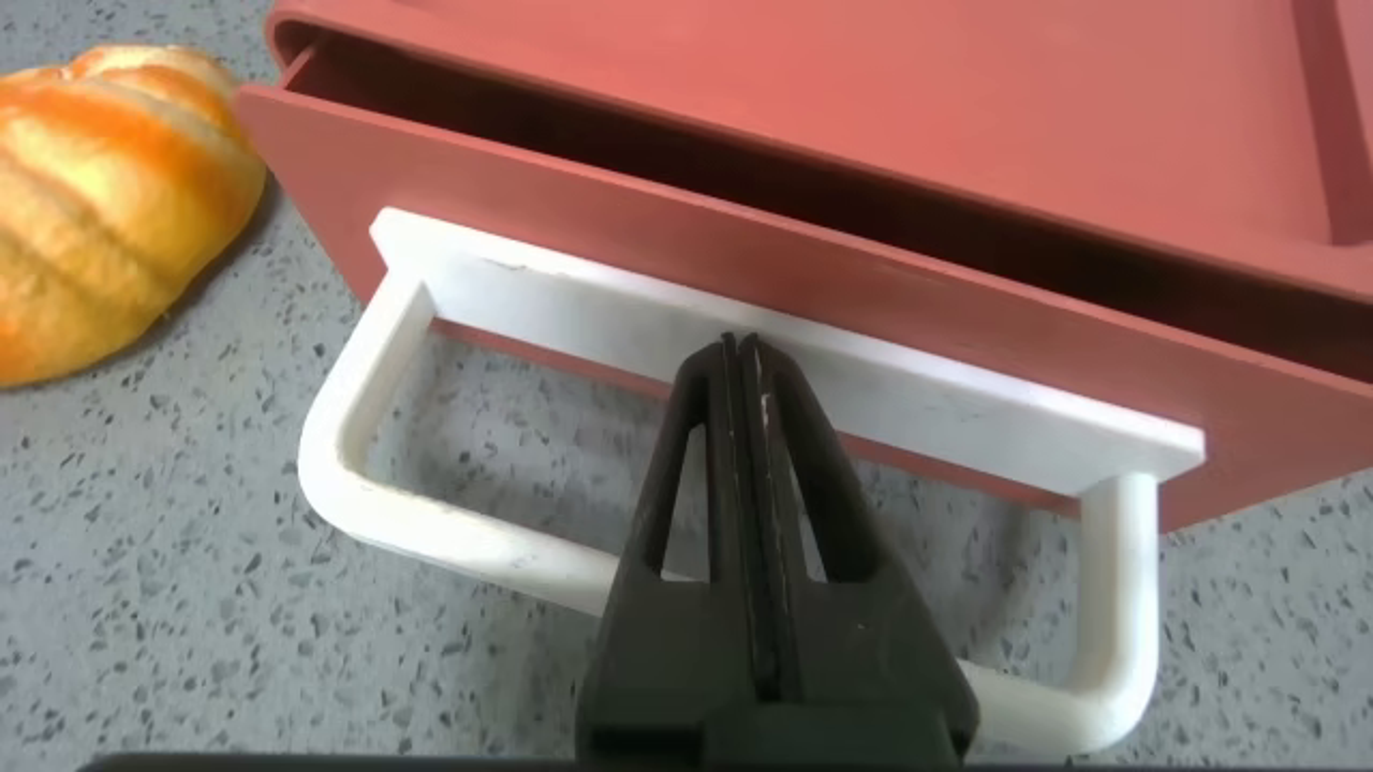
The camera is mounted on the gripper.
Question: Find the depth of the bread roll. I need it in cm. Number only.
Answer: 15.2

